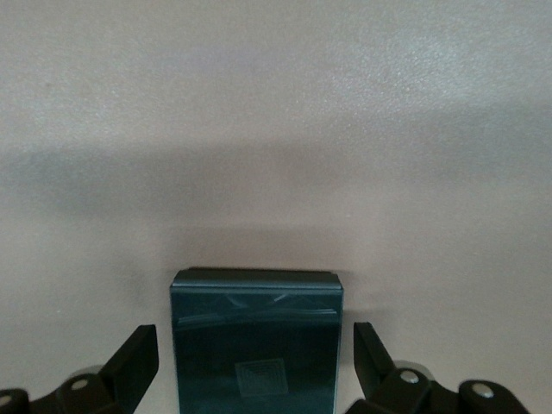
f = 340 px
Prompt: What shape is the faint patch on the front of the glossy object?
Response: The faint patch is roughly square.

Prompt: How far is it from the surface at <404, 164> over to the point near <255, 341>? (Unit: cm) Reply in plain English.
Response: The point near <255, 341> lies at a distance from the surface at <404, 164> of about 9.7 centimeters.

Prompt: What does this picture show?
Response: A dark, glossy, box-like object sits between two black gripper fingers against a plain pale surface.

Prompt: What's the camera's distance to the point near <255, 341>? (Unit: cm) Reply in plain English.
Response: The distance between the lens and the point near <255, 341> is 13.9 centimeters.

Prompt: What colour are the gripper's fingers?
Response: The gripper's fingers are black.

